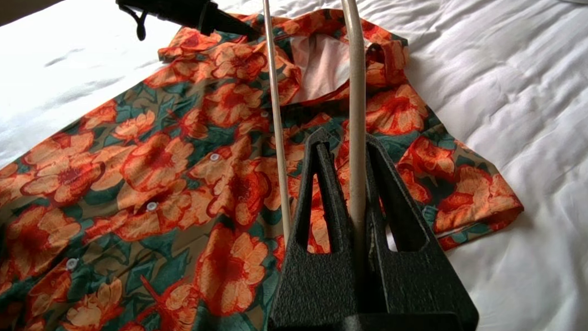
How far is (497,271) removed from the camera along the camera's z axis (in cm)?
38.2

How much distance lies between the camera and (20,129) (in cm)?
61.6

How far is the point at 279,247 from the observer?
0.42m

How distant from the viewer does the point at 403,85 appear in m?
0.52

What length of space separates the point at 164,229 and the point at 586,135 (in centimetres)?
58.8

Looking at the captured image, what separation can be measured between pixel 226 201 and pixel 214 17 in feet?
0.86

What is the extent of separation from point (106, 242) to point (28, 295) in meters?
0.09

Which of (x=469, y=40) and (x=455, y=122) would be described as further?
(x=469, y=40)

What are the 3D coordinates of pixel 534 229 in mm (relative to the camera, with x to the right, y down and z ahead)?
(285, 76, 402)

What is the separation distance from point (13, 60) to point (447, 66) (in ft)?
2.75

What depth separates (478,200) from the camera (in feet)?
1.38

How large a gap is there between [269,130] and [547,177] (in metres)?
0.38

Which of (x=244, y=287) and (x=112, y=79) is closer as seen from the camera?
(x=244, y=287)

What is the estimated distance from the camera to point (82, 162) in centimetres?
55.0

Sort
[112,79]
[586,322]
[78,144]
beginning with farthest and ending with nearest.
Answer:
1. [112,79]
2. [78,144]
3. [586,322]

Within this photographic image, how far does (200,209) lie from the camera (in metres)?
0.48

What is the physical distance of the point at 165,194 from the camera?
0.49m

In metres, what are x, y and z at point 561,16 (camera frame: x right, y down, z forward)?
(0.504, -0.281, 0.623)

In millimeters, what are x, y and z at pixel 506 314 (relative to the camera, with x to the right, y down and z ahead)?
(220, 155, 357)

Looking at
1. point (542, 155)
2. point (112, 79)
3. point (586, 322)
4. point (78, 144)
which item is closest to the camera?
point (586, 322)

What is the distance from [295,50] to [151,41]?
0.31m

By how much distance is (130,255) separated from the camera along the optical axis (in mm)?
446

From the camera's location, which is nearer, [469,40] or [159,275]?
[159,275]
